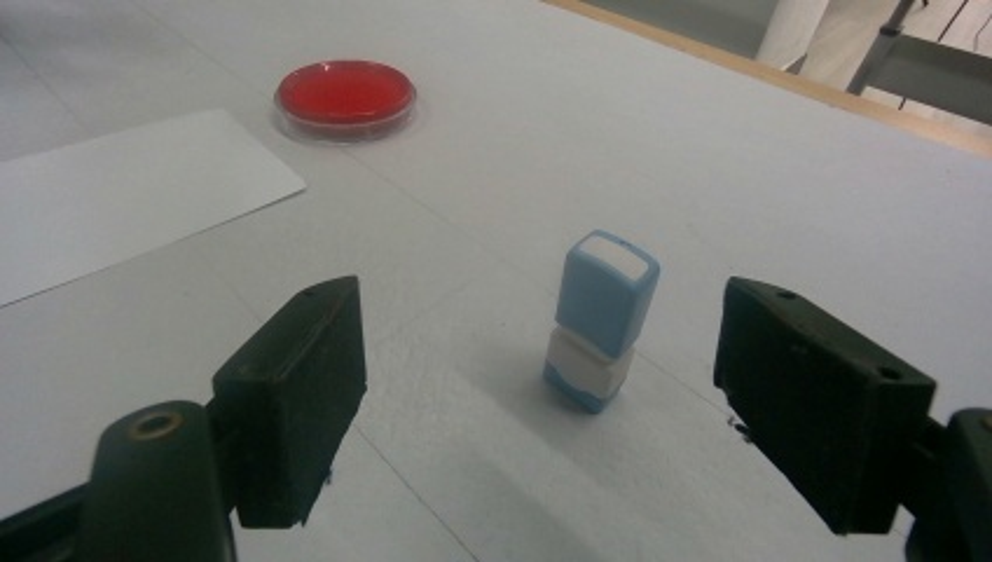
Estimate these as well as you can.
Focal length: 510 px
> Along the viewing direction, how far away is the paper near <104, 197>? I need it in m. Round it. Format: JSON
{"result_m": 0.23}
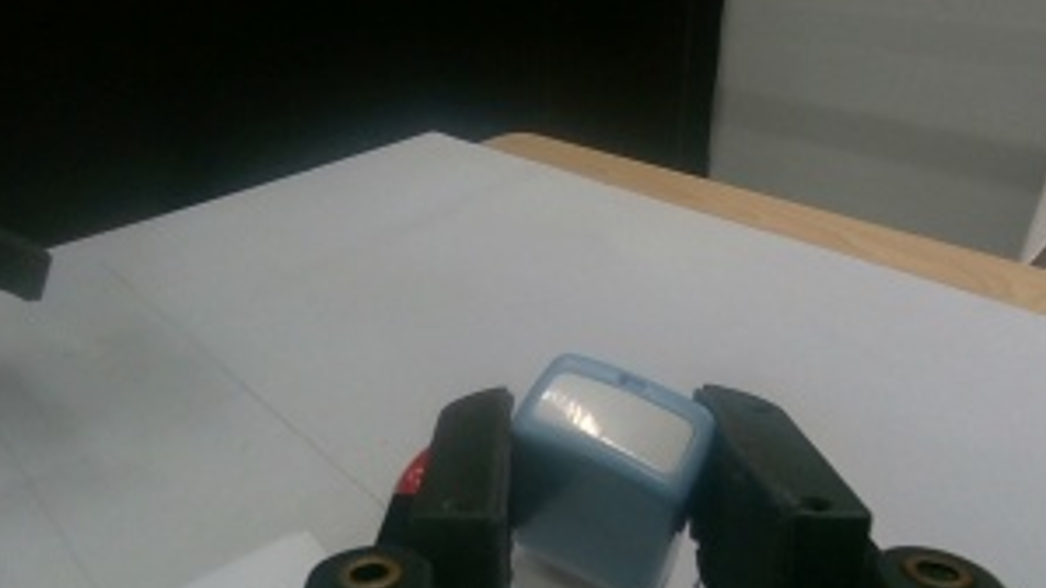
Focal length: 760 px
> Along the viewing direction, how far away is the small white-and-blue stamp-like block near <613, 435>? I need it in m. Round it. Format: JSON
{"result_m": 0.09}
